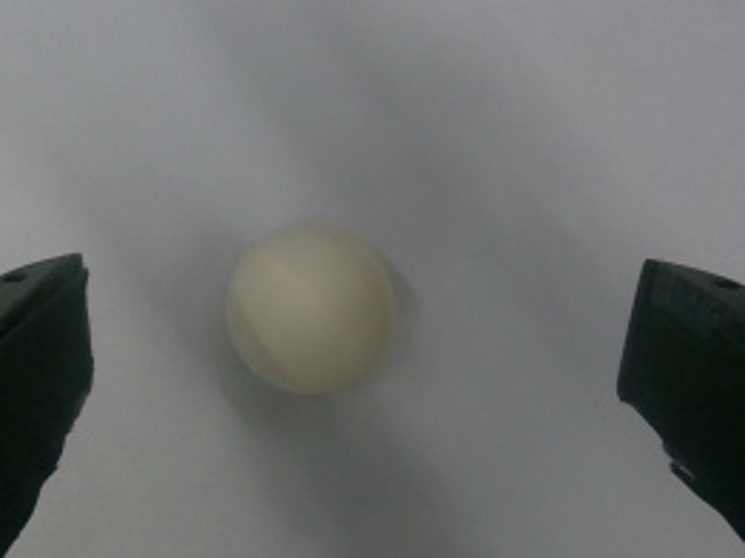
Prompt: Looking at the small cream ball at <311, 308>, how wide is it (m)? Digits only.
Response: 0.039

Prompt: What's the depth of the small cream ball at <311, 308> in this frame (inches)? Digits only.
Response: 5.2

